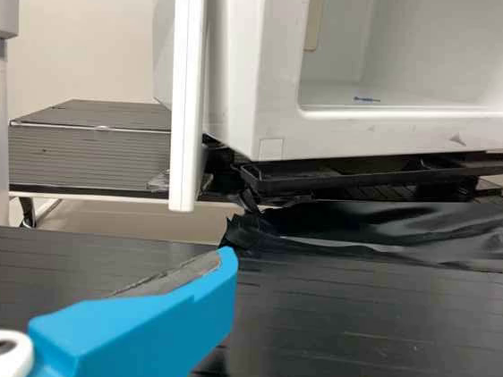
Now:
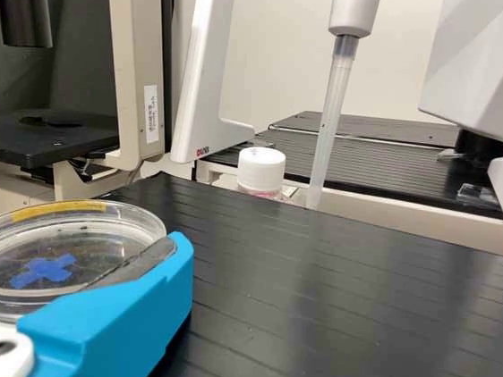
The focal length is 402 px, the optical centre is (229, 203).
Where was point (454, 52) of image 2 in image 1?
[160, 44]
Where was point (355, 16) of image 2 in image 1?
out of view
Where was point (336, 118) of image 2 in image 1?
[2, 125]
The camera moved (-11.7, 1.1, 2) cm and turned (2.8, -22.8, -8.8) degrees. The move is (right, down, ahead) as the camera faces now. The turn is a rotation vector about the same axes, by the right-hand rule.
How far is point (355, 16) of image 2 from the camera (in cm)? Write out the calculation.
In image 1: out of view, so can't triangulate
Estimated depth ≈ 30.2 cm
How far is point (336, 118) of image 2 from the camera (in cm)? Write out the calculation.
In image 1: (2, 125)
Lens distortion: small
Corrected for the turn = (2, 125) rotated by (-2.8, 22.8, 8.8) degrees = (193, 135)
Shift in x = 193 - 336 = -143 px
Pixels from centre = 193 - 229 = -36 px
Depth = (focal length · move right - pixels from centre · move ahead) / shift = (402 · (-11.7) - (-36) · 2) / (-143) = (-4703.4 - (-72)) / (-143) = -4631.4 / (-143) = 32.4 cm
